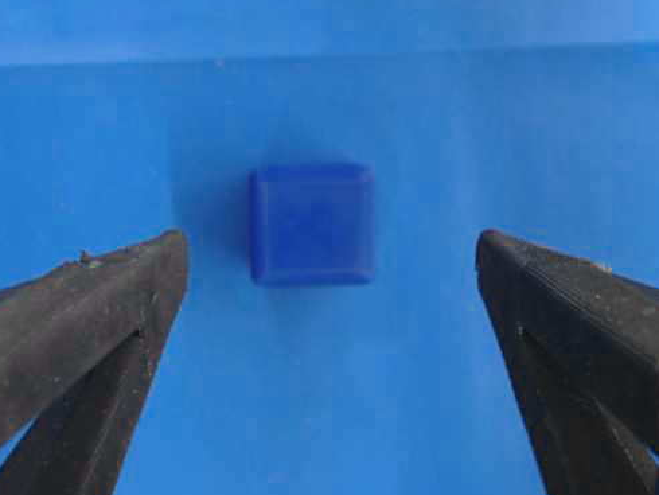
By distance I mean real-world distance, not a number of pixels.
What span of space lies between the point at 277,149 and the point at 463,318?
0.302 ft

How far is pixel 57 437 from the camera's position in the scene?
0.132 m

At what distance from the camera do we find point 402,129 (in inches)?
12.14

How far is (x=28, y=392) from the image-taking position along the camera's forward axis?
4.01 inches

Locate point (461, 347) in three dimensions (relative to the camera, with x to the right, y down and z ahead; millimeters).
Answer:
(49, 37, 319)

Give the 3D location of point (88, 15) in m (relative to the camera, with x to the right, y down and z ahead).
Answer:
(-0.085, -0.081, 0.297)

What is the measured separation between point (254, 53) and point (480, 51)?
81 mm

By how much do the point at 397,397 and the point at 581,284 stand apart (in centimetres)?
20.3

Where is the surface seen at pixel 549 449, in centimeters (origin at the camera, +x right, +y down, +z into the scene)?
(3.3, 3.0, 12.9)

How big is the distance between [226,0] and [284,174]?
0.066m

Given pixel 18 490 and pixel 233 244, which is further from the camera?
pixel 233 244

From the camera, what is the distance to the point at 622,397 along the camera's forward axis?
0.324 feet

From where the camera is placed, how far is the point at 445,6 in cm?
30.4

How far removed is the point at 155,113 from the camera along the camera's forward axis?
0.992ft

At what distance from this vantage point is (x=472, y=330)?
319 mm

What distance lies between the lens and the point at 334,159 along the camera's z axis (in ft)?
1.011

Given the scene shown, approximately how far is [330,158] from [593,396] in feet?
0.680

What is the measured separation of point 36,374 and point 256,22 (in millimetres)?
218

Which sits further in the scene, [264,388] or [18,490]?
[264,388]

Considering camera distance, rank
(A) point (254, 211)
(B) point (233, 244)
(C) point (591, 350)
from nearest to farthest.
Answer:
(C) point (591, 350) → (A) point (254, 211) → (B) point (233, 244)

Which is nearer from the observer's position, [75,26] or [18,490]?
[18,490]

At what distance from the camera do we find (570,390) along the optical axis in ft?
0.441

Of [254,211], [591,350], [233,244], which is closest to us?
[591,350]
